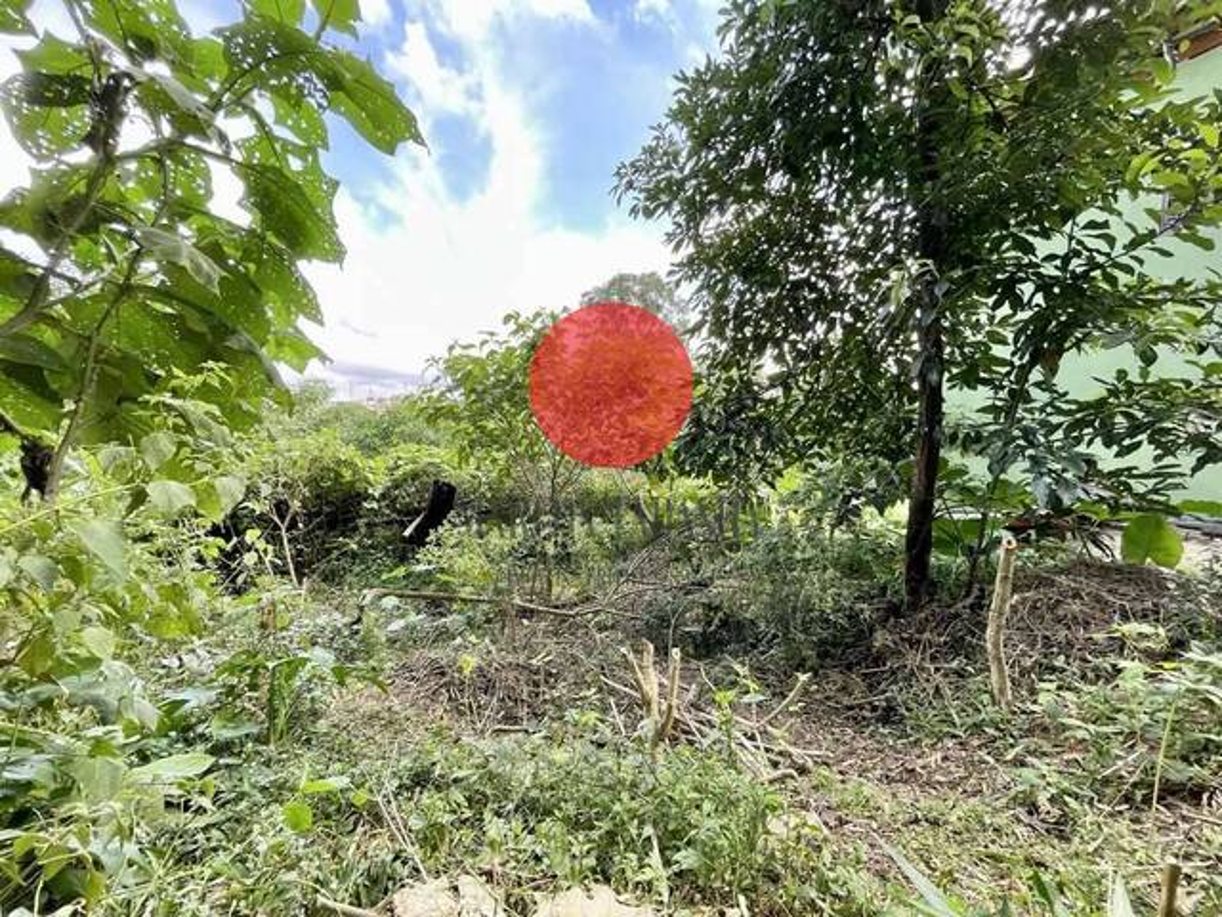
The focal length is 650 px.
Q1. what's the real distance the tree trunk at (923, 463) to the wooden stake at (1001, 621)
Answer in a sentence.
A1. The distance from the tree trunk at (923, 463) to the wooden stake at (1001, 621) is 3.2 feet.

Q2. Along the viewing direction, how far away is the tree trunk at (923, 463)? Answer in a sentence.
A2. The distance from the camera to the tree trunk at (923, 463) is 11.4 feet.

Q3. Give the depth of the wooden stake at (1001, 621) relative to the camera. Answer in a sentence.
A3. The camera sees the wooden stake at (1001, 621) at a depth of 9.1 feet.

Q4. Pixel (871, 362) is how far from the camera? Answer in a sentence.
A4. From the lens, pixel (871, 362) is about 11.7 feet away.

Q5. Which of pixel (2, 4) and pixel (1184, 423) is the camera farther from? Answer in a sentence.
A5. Of pixel (2, 4) and pixel (1184, 423), the one sitting further away is pixel (1184, 423).

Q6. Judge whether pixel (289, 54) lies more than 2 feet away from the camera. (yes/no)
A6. yes

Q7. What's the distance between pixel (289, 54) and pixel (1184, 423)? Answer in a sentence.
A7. Going straight from pixel (289, 54) to pixel (1184, 423) covers 11.1 feet.

